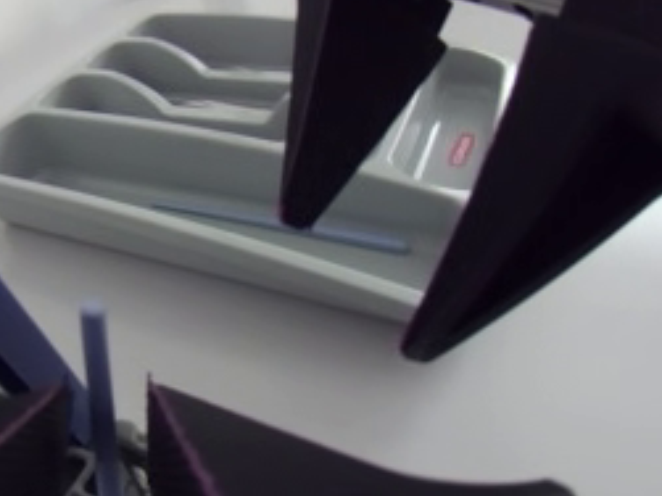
Question: Along the viewing direction, how far away is the grey plastic drawer organizer at (106, 215)? Tell me briefly.
Answer: Looking through the camera, the grey plastic drawer organizer at (106, 215) is about 32.1 cm away.

Question: Pixel (549, 386) farther than pixel (515, 188) by? Tell me briefly.
Answer: Relative to pixel (515, 188), pixel (549, 386) is further back by 17.0 cm.

Question: I'd like the distance from the camera to pixel (130, 280). Tell me briefly.
Answer: The range from the camera to pixel (130, 280) is 34.9 cm.

Question: How do pixel (307, 141) and pixel (452, 460) compare, which is closer to the camera? Tell me briefly.
Answer: From the camera's viewpoint, the closer of pixel (307, 141) and pixel (452, 460) is pixel (307, 141).

Question: Which would the camera see as farther away: pixel (46, 143) or pixel (120, 275)? Tell me briefly.
Answer: As for pixel (46, 143) and pixel (120, 275), the farther away is pixel (46, 143).

